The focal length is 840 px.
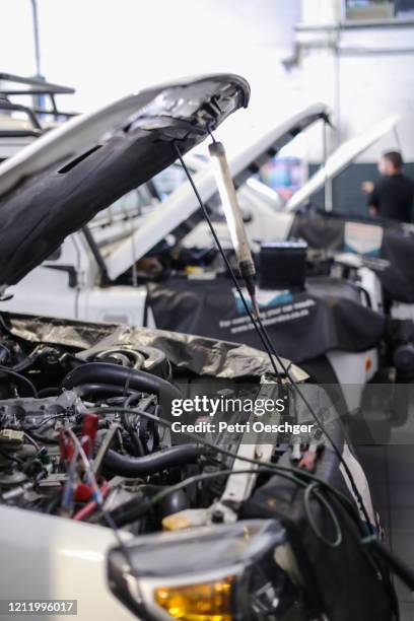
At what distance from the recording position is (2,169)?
2188mm

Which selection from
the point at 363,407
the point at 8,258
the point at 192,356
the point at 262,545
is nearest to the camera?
the point at 262,545

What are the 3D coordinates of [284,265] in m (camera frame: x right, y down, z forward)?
(0.54, -0.32, 5.88)

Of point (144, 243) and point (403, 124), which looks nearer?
point (144, 243)

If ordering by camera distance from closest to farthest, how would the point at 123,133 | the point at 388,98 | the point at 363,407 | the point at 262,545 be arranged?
1. the point at 262,545
2. the point at 123,133
3. the point at 363,407
4. the point at 388,98

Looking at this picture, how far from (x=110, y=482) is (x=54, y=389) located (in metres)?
1.07

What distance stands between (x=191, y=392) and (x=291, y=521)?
1685 mm

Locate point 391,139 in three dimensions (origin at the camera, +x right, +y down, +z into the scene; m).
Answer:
(2.97, -2.75, 13.55)

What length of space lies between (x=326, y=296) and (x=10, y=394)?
274cm

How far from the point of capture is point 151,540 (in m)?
2.08

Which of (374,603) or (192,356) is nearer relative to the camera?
(374,603)

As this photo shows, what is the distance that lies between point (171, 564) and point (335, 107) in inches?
485

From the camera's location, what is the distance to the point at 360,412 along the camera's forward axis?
18.4 feet

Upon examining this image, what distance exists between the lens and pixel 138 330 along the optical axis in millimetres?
4145

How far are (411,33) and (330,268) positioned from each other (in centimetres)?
767

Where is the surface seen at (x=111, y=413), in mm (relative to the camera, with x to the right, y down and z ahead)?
(-347, 373, 3047)

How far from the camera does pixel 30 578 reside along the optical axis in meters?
2.15

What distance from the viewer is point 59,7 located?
13633 millimetres

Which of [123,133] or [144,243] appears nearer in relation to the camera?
[123,133]

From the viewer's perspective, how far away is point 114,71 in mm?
13875

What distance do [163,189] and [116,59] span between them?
564cm

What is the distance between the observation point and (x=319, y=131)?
1362cm

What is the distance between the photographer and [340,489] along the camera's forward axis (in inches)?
101
